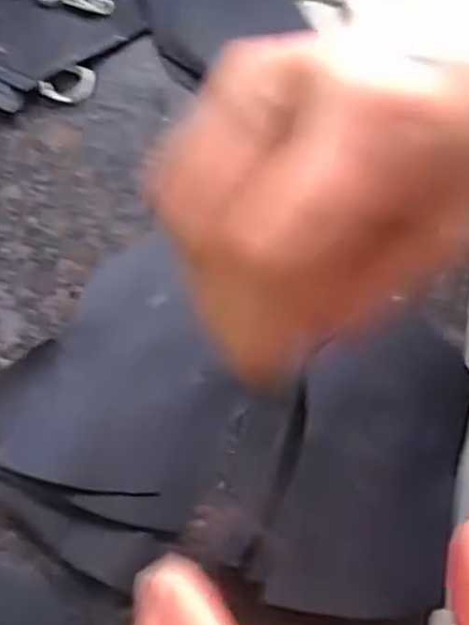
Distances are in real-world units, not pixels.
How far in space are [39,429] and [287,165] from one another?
0.581 feet

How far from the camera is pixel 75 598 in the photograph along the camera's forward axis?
28.1cm

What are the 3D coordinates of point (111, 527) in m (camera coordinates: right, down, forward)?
(-0.052, 0.088, 0.288)

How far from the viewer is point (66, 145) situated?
362mm

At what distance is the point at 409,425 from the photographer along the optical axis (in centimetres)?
31.2

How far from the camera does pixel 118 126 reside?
0.370 metres

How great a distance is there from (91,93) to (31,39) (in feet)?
0.162

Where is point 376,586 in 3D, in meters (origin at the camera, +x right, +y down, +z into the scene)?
(0.053, 0.106, 0.292)

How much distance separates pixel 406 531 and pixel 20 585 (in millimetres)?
158

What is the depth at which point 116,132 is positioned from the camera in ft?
1.205

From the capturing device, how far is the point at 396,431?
31.1 cm

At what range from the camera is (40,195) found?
1.147 ft

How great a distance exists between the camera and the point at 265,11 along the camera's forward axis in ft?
1.281

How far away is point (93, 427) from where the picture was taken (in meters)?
0.293

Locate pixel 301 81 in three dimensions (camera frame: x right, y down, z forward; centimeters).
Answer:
(1.6, -5.9, 18.1)
